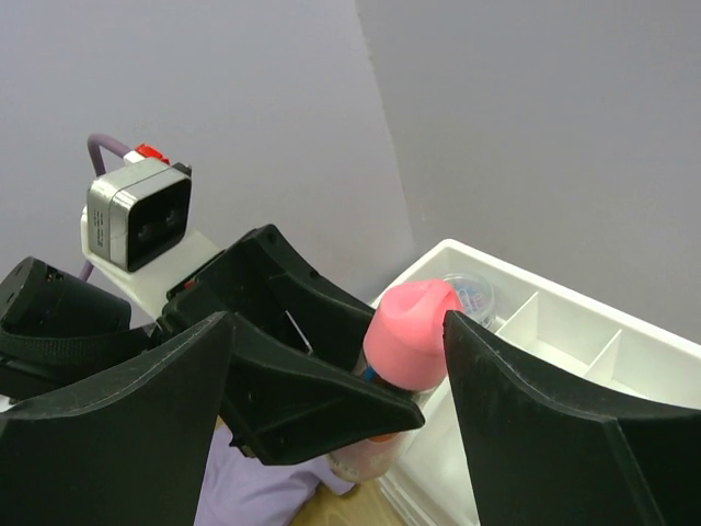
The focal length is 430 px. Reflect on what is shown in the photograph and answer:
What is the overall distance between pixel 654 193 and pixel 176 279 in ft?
1.175

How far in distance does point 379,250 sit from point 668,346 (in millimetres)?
523

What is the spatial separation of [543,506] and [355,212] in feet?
2.095

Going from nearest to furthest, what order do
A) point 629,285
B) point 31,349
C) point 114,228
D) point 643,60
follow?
point 114,228
point 31,349
point 643,60
point 629,285

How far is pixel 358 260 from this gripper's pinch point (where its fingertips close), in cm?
60.1

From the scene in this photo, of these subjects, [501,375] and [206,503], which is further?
[206,503]

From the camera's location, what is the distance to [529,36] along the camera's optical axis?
1.197 ft

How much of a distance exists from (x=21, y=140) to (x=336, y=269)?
0.451 metres

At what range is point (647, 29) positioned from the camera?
28.5 centimetres

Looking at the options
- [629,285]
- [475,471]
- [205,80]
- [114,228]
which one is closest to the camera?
[475,471]

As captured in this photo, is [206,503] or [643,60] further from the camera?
[206,503]

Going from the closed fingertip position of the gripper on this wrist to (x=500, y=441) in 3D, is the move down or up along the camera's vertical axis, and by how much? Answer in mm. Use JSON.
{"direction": "down", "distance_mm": 19}

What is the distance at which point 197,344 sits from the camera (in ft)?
0.384

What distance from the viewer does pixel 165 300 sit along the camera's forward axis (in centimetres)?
20.4

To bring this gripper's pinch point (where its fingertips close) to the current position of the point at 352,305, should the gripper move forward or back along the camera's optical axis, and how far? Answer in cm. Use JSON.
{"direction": "forward", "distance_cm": 9.0}

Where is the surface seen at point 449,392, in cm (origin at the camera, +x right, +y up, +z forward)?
(6.9, -9.2, 30.8)

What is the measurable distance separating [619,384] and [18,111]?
0.605m

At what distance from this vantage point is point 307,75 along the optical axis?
1.836 ft

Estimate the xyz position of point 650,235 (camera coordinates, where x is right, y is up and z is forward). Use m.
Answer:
(0.253, 0.026, 0.363)

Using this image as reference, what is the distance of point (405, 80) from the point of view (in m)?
0.552

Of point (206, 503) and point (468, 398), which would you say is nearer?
point (468, 398)

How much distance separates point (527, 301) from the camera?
1.080ft

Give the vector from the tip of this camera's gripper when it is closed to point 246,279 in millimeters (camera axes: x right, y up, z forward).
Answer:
(-53, 12, 88)

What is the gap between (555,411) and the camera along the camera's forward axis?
0.220 ft

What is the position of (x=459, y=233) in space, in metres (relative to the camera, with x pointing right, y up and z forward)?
(0.159, 0.047, 0.646)

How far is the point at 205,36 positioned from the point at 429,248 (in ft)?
1.532

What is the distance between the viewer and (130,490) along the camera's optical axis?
8.2cm
